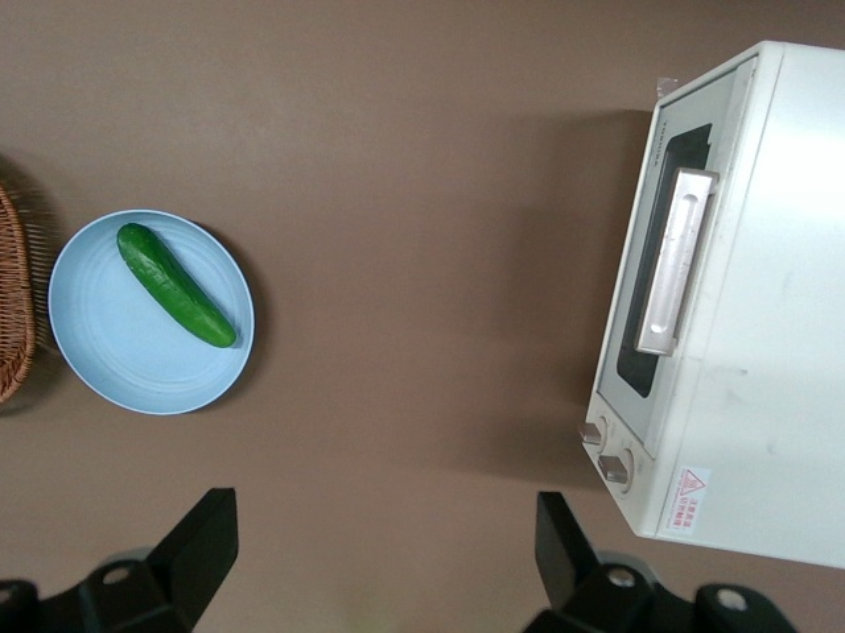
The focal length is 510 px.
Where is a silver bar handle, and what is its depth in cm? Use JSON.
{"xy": [693, 183], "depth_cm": 34.9}
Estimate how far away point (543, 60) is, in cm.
51.1
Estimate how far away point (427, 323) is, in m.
0.567
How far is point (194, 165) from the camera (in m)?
0.539
